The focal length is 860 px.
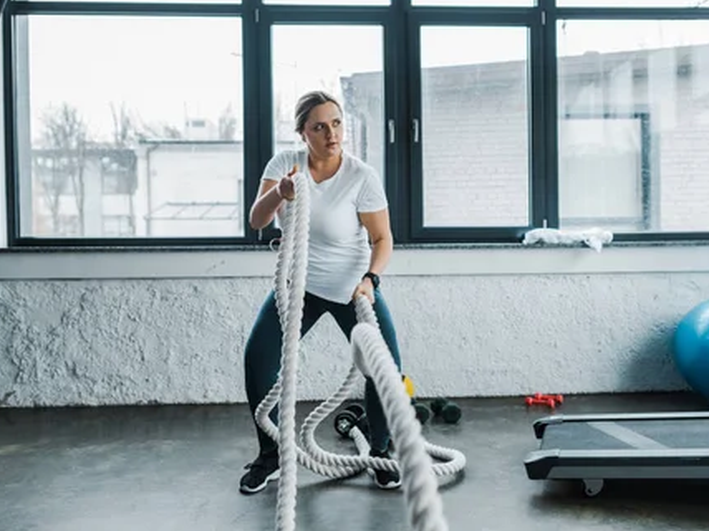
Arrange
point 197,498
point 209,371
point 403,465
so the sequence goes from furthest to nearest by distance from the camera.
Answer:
1. point 209,371
2. point 197,498
3. point 403,465

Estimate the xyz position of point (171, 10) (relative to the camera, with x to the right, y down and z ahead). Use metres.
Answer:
(-0.94, -1.31, 4.41)

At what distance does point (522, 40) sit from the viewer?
4.54m

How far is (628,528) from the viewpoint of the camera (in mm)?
2375

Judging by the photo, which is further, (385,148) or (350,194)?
(385,148)

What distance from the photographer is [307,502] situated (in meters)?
2.67

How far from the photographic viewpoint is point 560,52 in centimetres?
454

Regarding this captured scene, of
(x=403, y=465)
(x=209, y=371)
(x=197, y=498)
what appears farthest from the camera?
(x=209, y=371)

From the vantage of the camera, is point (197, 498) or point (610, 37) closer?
point (197, 498)

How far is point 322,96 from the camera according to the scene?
2.72 m

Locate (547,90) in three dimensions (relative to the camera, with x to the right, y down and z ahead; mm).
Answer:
(1023, -931, 4508)

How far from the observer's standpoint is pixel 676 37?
4.58m

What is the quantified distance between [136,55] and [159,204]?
782 mm

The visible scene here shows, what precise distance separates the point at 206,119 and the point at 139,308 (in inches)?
40.7

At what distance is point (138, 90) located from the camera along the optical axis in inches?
176

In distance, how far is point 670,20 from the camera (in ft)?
15.0

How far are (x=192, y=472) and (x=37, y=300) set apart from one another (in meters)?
1.72

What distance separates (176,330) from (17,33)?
68.4 inches

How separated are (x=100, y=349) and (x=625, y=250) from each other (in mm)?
2727

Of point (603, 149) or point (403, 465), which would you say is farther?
point (603, 149)

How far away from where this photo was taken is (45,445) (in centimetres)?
347

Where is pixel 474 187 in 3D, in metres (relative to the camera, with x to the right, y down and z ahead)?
(0.64, -0.41, 4.53)

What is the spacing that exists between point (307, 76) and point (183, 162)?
2.59 ft
